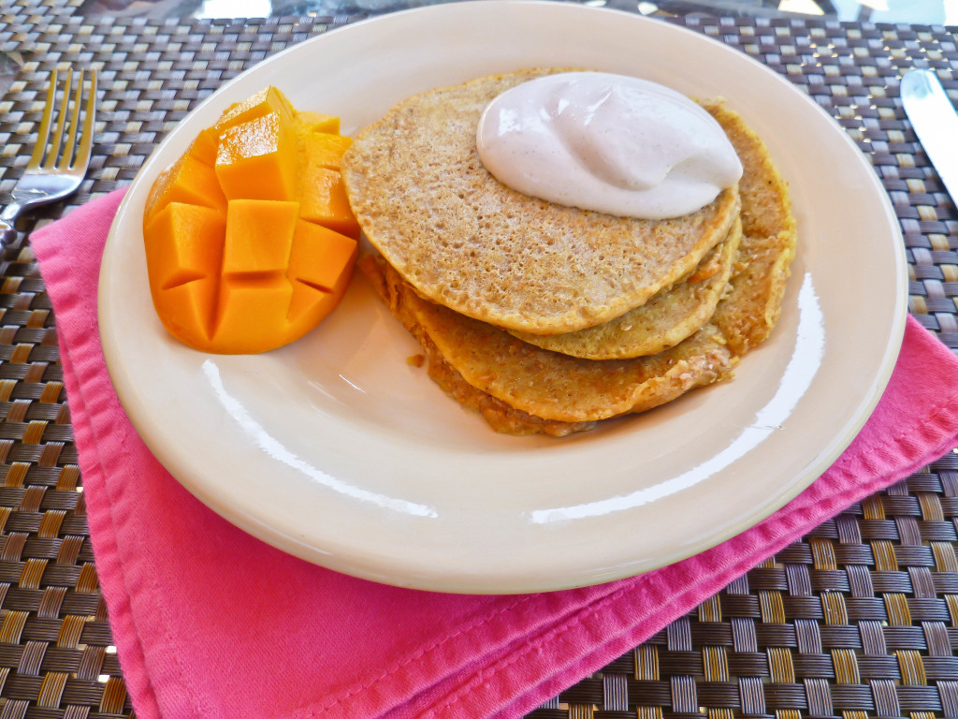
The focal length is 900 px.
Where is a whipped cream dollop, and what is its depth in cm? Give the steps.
Location: (606, 145)
Edges: (480, 125), (741, 166)
Size in the image = √((741 - 480)² + (166 - 125)²) = 264 px
Actual size ≈ 7.8 cm
Distance from the camera = focal length × actual size / size in the image = 900 × 7.8 / 264 = 26.6 cm
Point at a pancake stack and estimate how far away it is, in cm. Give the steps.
Location: (560, 273)
Edges: (357, 215), (771, 323)
Size in the image = √((771 - 357)² + (323 - 215)²) = 428 px
Actual size ≈ 12.6 cm
Distance from the camera = focal length × actual size / size in the image = 900 × 12.6 / 428 = 26.5 cm
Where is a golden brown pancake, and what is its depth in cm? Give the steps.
Location: (609, 383)
Edges: (448, 390), (793, 256)
Size in the image = √((793 - 448)² + (390 - 256)²) = 370 px
Actual size ≈ 10.8 cm
Distance from the camera = focal length × actual size / size in the image = 900 × 10.8 / 370 = 26.3 cm
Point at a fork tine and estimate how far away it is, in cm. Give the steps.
Location: (60, 123)
Edges: (49, 168), (72, 68)
Size in the image = √((72 - 49)² + (168 - 68)²) = 103 px
Actual size ≈ 3.9 cm
Distance from the camera = focal length × actual size / size in the image = 900 × 3.9 / 103 = 34.1 cm
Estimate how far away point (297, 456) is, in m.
0.236
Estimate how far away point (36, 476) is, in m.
0.263
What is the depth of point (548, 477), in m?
0.232
